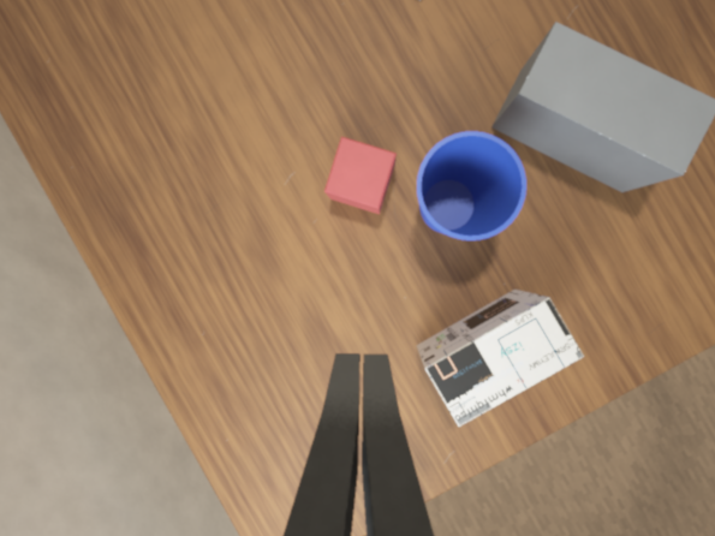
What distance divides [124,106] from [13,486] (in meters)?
0.338

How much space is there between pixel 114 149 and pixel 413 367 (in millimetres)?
355

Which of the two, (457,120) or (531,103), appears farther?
(457,120)

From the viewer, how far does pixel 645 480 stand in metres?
1.222

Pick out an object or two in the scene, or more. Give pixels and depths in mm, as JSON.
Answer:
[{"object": "cube", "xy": [361, 174], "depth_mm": 364}, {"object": "block", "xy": [605, 112], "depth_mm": 317}, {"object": "box", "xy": [498, 352], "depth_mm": 322}, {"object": "cup", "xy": [471, 186], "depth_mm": 392}]

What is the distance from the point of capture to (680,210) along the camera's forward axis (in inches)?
15.56

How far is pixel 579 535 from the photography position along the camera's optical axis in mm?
1236

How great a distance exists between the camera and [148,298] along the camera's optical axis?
0.427 m

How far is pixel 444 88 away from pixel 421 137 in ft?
0.165

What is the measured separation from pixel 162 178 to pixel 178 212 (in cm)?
3.6

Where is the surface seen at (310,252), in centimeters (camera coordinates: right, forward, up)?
(-4.4, 41.7, 1.4)

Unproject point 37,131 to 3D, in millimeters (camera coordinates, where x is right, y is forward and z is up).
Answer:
(-310, 431, 133)

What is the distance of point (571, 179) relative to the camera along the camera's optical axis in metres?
0.401

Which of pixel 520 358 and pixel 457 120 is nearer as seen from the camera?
pixel 520 358

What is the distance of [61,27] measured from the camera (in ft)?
1.401

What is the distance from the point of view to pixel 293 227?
417 millimetres

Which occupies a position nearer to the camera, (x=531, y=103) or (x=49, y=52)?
(x=531, y=103)

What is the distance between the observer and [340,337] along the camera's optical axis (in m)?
0.417
